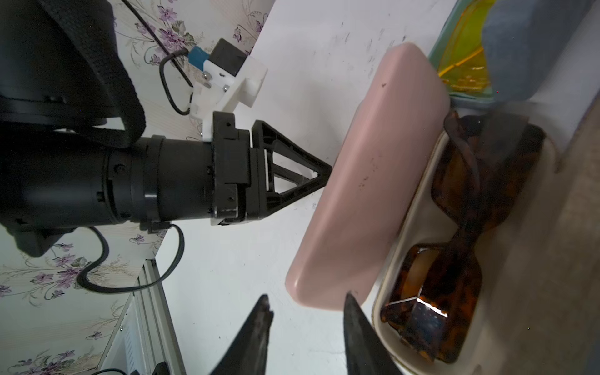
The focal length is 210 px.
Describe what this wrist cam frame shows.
A black robot arm's gripper is touching a pink case-like object beside a tray holding tortoiseshell sunglasses, with floral wallpaper in the background.
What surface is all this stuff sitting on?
a white tabletop
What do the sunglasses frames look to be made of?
They look like tortoiseshell-patterned plastic.
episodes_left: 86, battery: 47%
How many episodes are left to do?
There are 86 episodes left.
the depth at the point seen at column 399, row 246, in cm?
16 cm
